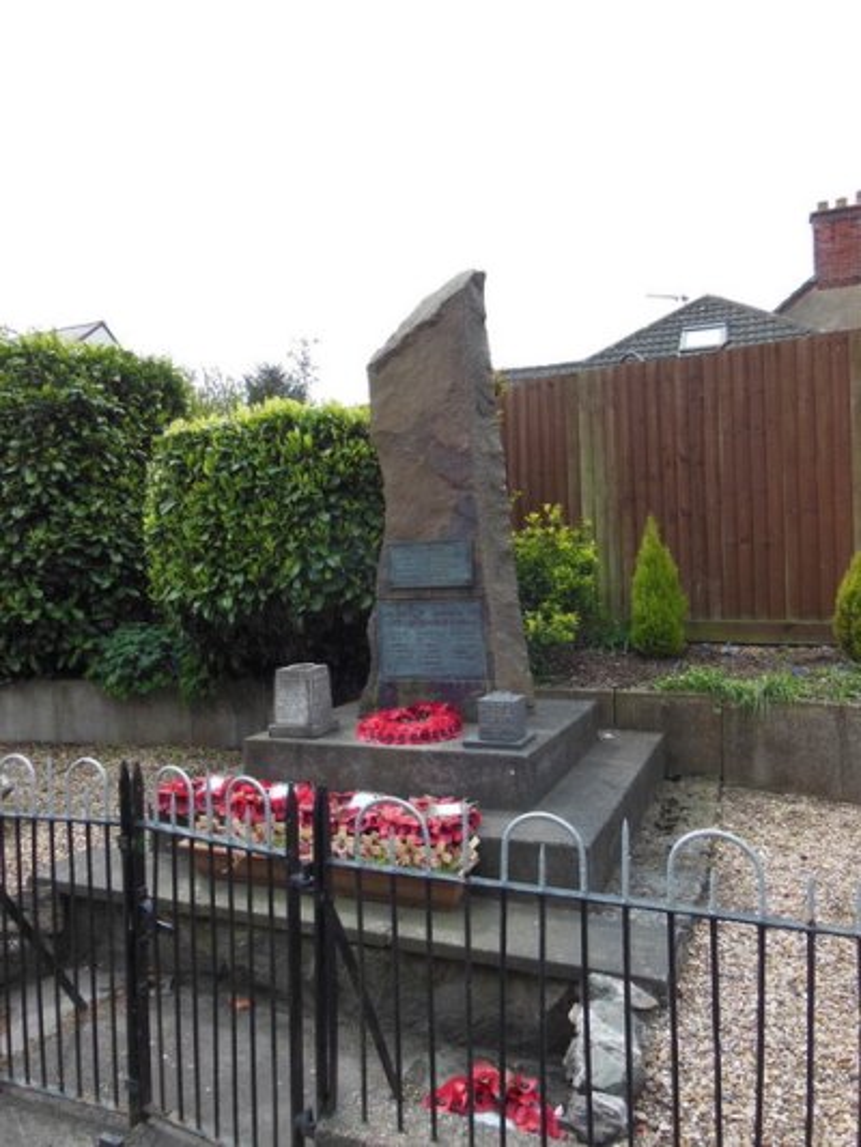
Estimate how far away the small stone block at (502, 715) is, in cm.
423.4
